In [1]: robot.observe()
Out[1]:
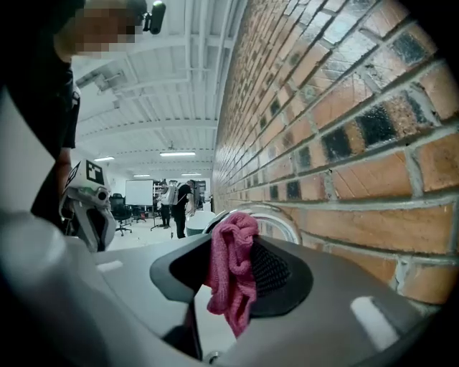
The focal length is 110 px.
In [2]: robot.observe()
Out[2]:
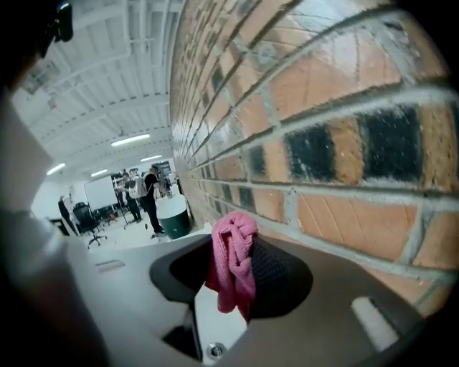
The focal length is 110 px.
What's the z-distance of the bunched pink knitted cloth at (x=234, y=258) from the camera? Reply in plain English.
From the lens, the bunched pink knitted cloth at (x=234, y=258) is about 3.2 in away.
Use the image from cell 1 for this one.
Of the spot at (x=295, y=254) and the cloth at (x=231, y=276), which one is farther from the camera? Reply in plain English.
For the cloth at (x=231, y=276) versus the spot at (x=295, y=254), the deeper object is the cloth at (x=231, y=276).
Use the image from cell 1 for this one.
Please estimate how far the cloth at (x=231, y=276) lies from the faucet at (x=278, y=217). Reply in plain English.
The direct distance between the cloth at (x=231, y=276) and the faucet at (x=278, y=217) works out to 3.3 in.
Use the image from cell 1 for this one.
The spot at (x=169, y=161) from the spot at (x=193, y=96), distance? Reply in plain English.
The real-world distance between the spot at (x=169, y=161) and the spot at (x=193, y=96) is approximately 112.0 in.
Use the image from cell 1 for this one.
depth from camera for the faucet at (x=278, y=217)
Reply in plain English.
The estimated depth of the faucet at (x=278, y=217) from the camera is 4.8 in.
